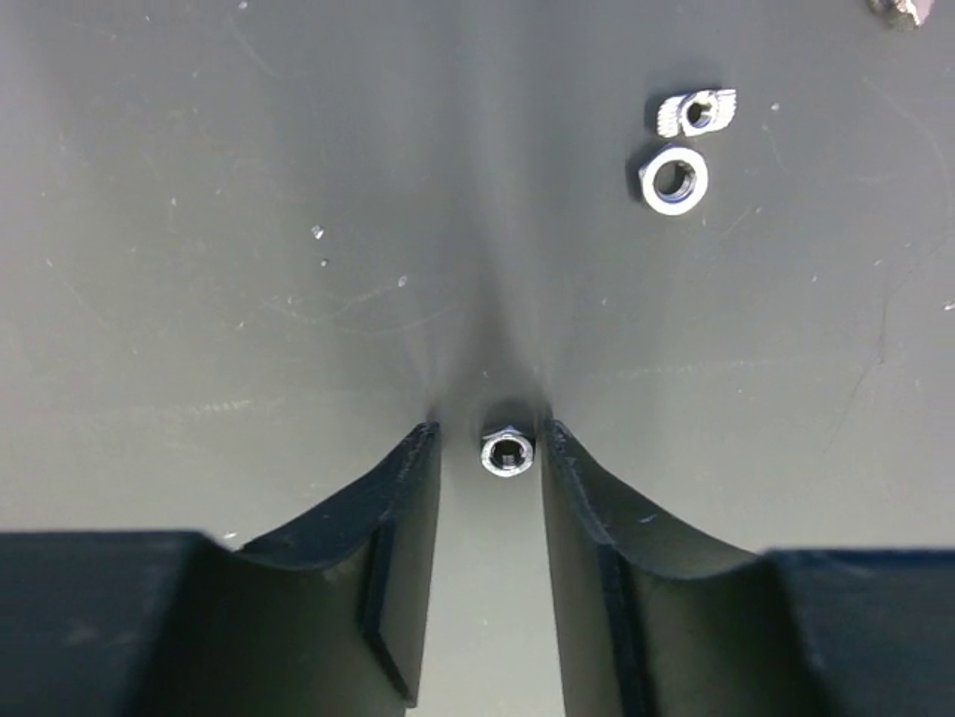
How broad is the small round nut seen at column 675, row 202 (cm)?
About 1.5 centimeters.

